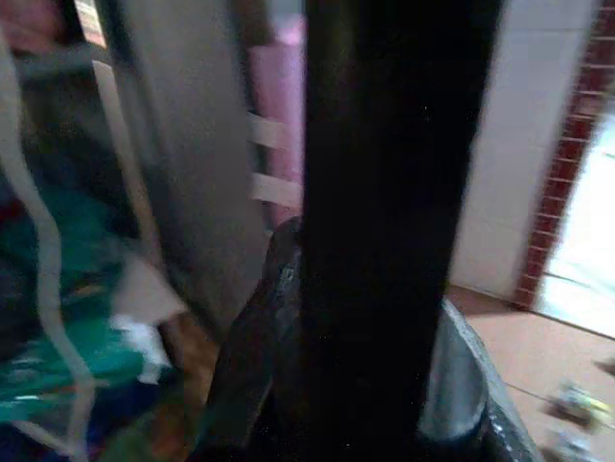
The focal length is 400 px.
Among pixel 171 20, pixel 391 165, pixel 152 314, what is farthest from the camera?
pixel 152 314

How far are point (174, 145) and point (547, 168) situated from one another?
0.804 metres

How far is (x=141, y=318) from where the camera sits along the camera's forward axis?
0.606 m

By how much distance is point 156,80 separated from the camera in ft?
1.820

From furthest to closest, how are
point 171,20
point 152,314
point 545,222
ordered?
point 545,222 > point 152,314 > point 171,20

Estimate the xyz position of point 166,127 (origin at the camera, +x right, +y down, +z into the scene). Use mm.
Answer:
(-213, -156, 602)

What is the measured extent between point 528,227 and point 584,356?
0.342 meters

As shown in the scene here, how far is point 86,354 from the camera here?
54.4 cm

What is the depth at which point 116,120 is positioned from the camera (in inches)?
22.65

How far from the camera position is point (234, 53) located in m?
0.440

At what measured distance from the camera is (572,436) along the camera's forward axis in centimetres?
81.9

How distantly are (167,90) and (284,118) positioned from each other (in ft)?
0.685

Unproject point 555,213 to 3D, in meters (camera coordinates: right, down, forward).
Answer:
(0.590, -0.041, 0.934)

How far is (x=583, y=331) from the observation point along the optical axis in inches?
40.59

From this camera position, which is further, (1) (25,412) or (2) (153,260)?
(2) (153,260)

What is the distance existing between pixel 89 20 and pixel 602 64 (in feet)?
2.895

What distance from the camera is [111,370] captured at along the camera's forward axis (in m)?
0.545

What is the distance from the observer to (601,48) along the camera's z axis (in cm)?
74.9

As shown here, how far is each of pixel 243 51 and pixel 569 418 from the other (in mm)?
967

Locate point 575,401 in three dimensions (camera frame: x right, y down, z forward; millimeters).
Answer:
(595, 379, 873)

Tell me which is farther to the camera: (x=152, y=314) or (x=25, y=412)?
(x=152, y=314)

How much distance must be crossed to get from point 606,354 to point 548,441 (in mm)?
311

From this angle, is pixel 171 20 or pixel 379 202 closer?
pixel 379 202
